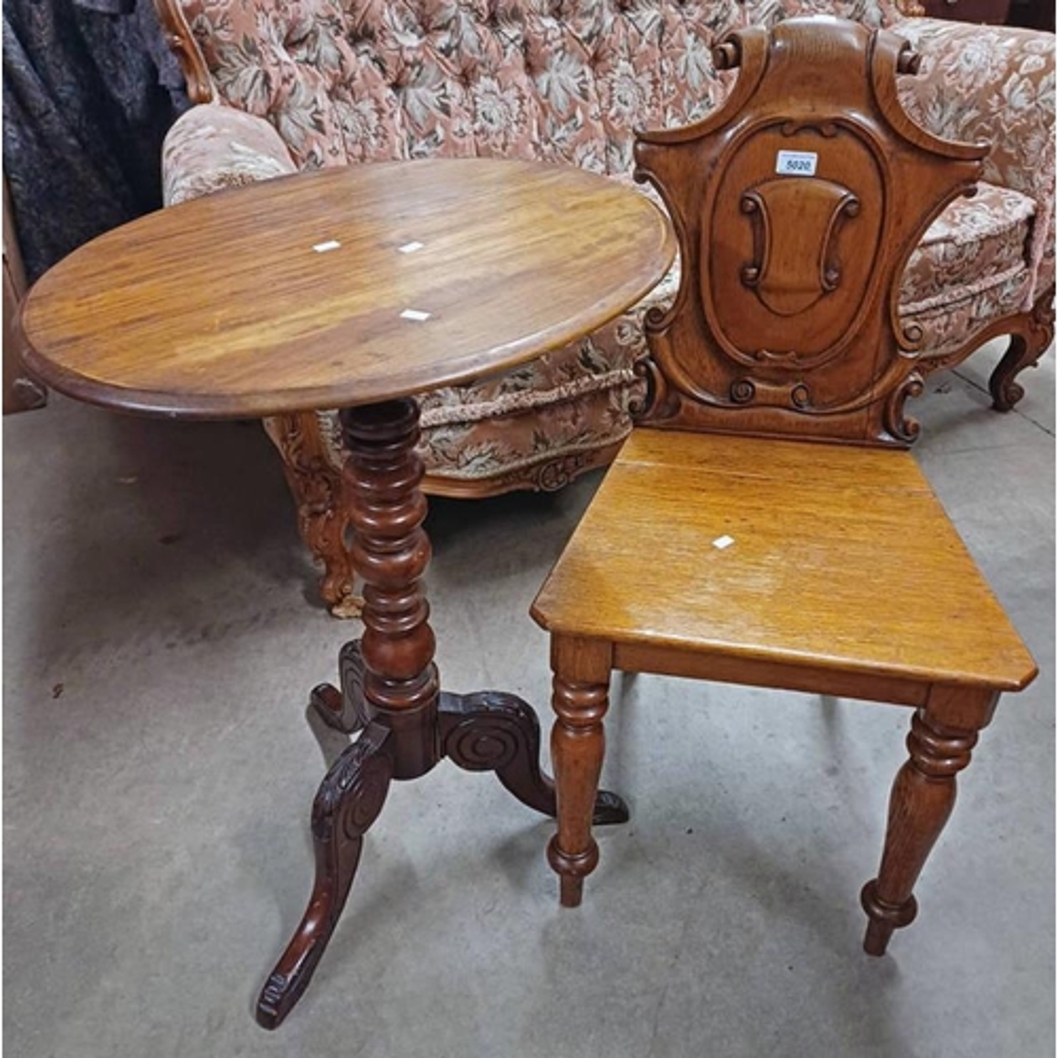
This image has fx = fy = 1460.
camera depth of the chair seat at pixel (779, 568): 135 cm
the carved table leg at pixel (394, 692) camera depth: 142 cm
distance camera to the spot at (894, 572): 134 cm
